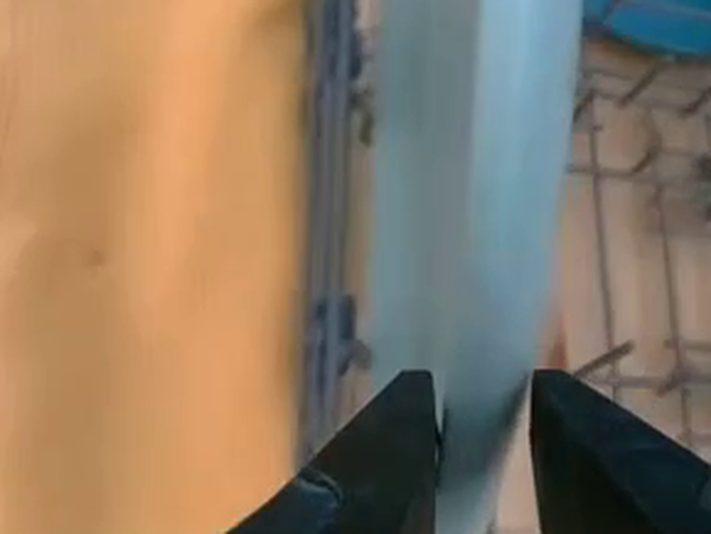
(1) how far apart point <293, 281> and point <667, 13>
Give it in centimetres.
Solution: roughly 25.5 cm
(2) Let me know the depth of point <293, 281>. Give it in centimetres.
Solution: roughly 33.5 cm
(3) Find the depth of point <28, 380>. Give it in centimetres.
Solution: roughly 30.8 cm
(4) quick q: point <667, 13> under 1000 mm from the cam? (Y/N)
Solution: Y
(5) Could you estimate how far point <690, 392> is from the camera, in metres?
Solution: roughly 0.371 m
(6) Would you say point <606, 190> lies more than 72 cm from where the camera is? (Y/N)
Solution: N
